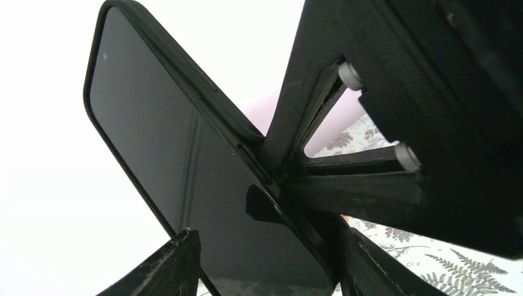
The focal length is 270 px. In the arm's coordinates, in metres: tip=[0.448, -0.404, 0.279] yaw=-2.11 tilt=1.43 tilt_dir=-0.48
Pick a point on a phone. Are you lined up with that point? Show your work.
Phone: at (180, 137)
Going straight down, the gripper lands at: (271, 249)
Error right in the image ≈ -0.025 m
Error up in the image ≈ 0.035 m
Image right, in the arm's axes = (cos(yaw), sin(yaw)) = (cos(-2.11), sin(-2.11)) = (-0.513, -0.858)
Image up, in the arm's axes = (-sin(yaw), cos(yaw)) = (0.858, -0.513)
Move = error right × image right + error up × image up = -0.025 × (-0.513, -0.858) + 0.035 × (0.858, -0.513) = (0.043, 0.003) m
Target = tip + move = (0.448, -0.404) + (0.043, 0.003) = (0.491, -0.401) m
Length of the move = √(0.043² + 0.003²) = 0.043 m
Lined up (within 0.02 m)? 0.043 ≥ 0.02, so no
